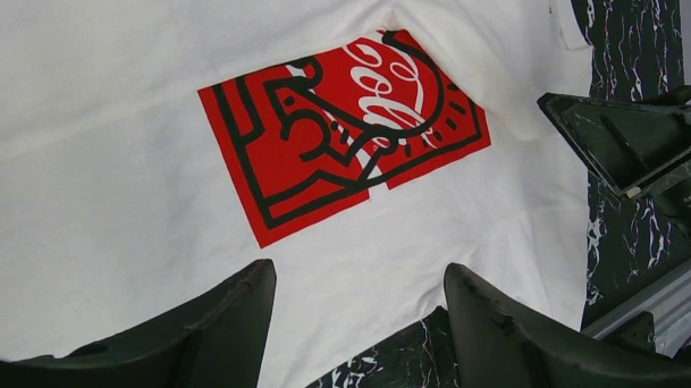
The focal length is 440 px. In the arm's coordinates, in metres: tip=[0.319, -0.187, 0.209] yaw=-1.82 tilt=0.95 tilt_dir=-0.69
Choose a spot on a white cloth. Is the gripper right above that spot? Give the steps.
White cloth: at (125, 221)
Spot straight below the gripper: (221, 229)
Error right in the image ≈ -0.061 m
Error up in the image ≈ 0.007 m
Image right, in the arm's axes = (cos(yaw), sin(yaw)) = (cos(-1.82), sin(-1.82)) = (-0.247, -0.969)
Image up, in the arm's axes = (-sin(yaw), cos(yaw)) = (0.969, -0.247)
Move = error right × image right + error up × image up = -0.061 × (-0.247, -0.969) + 0.007 × (0.969, -0.247) = (0.022, 0.057) m
Goal = tip + move = (0.319, -0.187) + (0.022, 0.057) = (0.341, -0.130) m
Length of the move = √(0.022² + 0.057²) = 0.061 m
Lined up (within 0.02 m)? 0.061 ≥ 0.02, so no
